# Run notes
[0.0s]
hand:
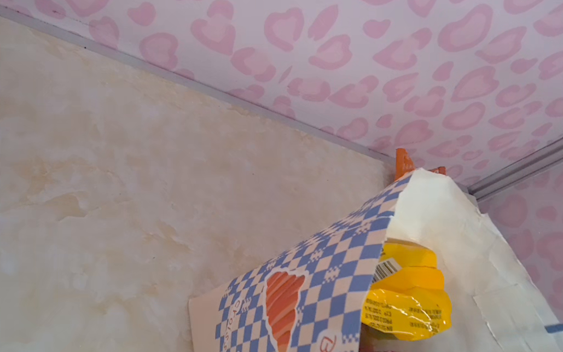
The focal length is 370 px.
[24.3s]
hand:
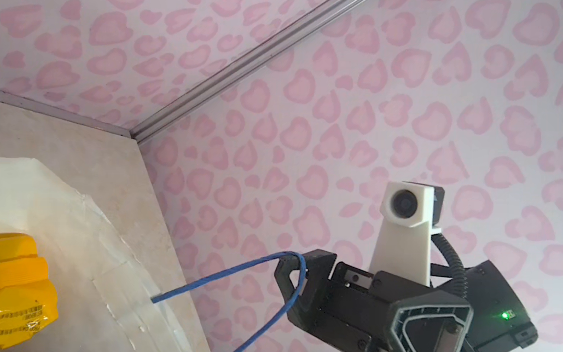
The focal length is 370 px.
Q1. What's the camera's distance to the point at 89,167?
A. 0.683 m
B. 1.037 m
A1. A

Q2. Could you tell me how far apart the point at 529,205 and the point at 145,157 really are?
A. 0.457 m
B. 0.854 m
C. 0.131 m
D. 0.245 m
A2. B

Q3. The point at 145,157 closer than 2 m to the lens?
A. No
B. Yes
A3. B

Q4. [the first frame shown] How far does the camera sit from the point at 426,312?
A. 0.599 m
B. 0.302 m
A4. B

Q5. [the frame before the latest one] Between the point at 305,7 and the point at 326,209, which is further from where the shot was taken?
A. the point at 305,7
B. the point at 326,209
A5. B

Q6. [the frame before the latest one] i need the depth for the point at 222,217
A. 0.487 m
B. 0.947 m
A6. A

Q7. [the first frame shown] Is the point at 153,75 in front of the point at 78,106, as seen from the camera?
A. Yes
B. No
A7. B

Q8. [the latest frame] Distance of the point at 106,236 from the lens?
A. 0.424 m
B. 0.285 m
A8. B

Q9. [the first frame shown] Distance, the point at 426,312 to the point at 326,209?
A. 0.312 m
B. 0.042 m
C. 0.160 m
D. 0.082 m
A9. A

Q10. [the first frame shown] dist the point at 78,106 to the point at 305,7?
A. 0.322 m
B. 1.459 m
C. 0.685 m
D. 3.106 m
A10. A

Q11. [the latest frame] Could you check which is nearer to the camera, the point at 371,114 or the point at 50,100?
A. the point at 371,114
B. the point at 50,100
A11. B

